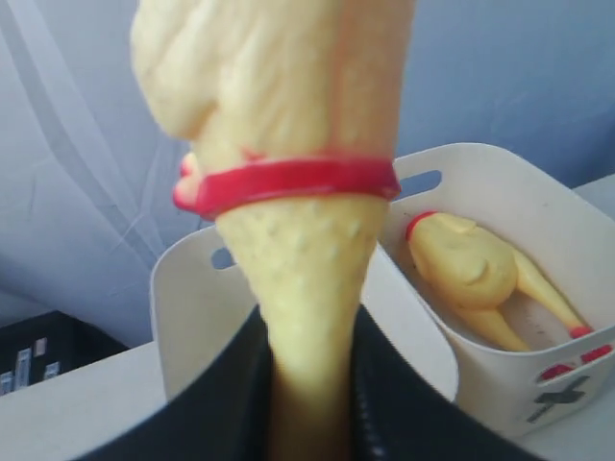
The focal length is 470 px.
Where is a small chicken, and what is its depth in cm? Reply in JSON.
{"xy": [473, 269], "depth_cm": 42.8}
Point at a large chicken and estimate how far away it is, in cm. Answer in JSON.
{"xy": [281, 88], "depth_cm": 8.1}
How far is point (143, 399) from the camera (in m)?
0.47
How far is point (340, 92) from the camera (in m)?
0.09
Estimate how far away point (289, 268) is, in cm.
8.7
